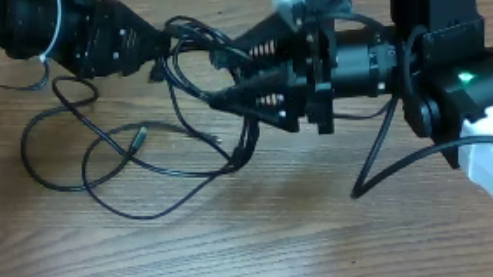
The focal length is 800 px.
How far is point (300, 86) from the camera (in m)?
0.627
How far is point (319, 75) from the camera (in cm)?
63.7
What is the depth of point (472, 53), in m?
0.616
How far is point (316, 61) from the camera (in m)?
0.637
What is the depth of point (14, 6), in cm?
62.1
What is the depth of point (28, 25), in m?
0.626
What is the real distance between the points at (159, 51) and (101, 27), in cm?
9.2
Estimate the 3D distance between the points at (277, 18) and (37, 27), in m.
0.201
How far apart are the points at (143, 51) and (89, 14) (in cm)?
8.4
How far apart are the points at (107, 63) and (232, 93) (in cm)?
11.0
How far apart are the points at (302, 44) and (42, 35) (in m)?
0.210
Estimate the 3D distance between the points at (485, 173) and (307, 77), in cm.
16.2
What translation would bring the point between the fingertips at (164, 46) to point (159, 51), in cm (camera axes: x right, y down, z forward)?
-0.5, 0.5, -0.8
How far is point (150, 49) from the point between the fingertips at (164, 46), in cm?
2.0
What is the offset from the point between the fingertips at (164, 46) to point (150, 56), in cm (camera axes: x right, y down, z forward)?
-1.2, 1.0, -1.2
